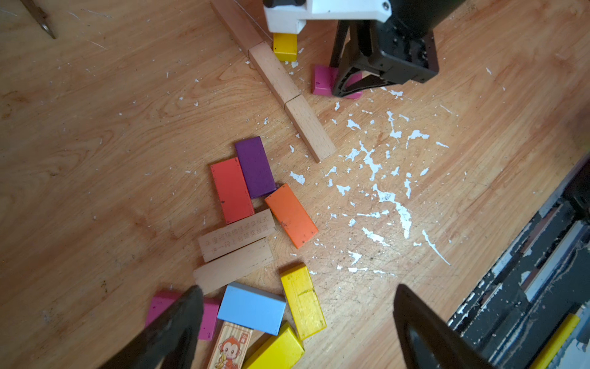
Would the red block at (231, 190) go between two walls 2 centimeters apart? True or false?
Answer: False
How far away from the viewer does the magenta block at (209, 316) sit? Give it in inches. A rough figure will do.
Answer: 8 inches
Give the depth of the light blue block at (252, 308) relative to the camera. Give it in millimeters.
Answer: 199 millimeters
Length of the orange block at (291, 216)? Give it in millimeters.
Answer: 60 millimeters
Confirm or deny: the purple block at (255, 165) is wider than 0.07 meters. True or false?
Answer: False
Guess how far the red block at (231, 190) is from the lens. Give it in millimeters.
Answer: 216 millimeters
